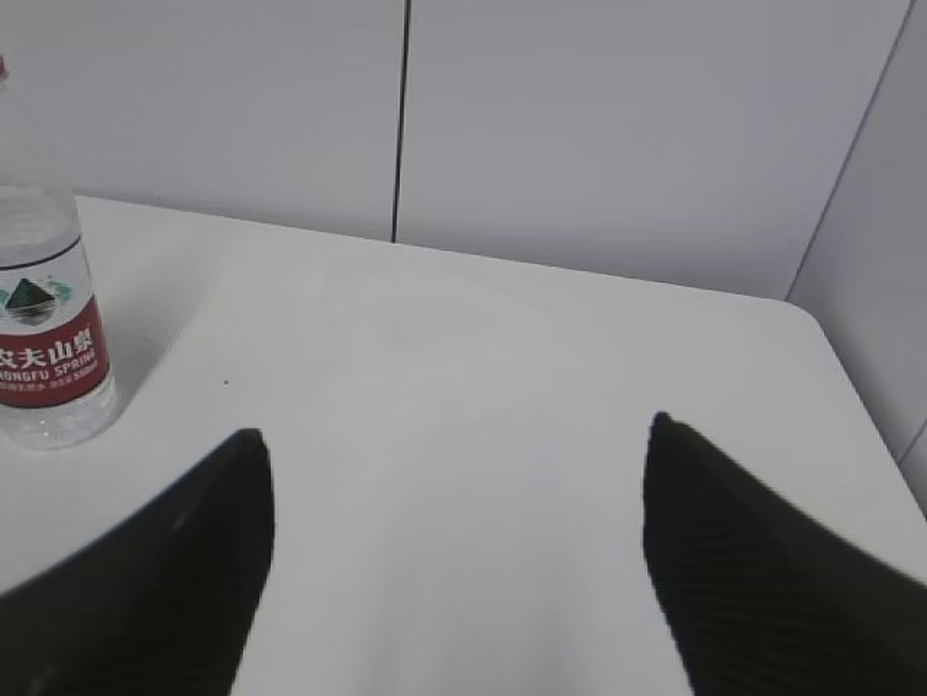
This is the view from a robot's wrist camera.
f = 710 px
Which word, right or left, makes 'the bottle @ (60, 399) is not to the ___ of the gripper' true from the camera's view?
Right.
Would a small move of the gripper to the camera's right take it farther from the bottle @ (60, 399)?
Yes.
